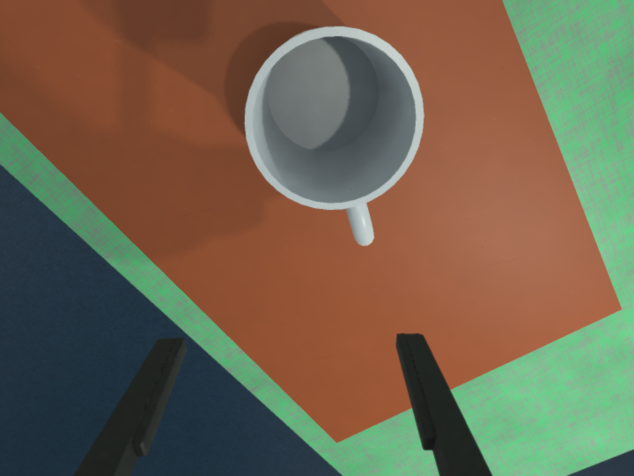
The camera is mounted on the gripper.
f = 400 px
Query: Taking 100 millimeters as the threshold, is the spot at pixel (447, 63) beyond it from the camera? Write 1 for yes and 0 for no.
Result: 1
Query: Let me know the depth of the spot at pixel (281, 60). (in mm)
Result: I'd estimate 219 millimeters.
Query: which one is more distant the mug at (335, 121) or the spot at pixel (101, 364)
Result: Looks like the spot at pixel (101, 364).
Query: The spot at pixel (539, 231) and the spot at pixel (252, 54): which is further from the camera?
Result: It would be the spot at pixel (539, 231).
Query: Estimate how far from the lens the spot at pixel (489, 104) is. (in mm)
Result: The depth is 238 millimeters.
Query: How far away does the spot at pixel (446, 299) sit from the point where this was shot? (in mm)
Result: 301 millimeters or so.
